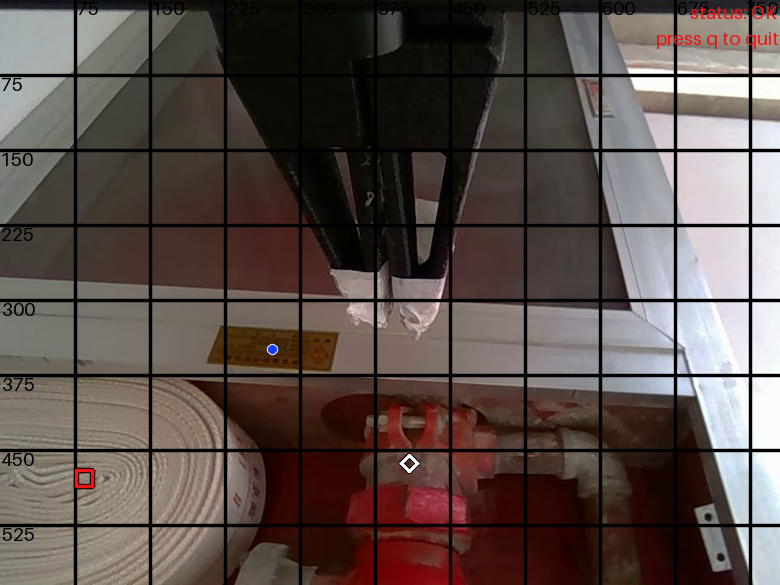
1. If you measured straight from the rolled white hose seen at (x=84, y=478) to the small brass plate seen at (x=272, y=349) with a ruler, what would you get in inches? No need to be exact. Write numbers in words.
Six inches
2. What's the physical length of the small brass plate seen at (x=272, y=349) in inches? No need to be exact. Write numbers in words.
Four inches
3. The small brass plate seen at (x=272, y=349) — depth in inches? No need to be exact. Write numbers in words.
Fifteen inches
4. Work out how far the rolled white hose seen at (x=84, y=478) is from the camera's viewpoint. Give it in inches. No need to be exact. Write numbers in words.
Fourteen inches
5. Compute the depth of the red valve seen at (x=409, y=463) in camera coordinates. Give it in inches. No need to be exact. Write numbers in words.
Fifteen inches
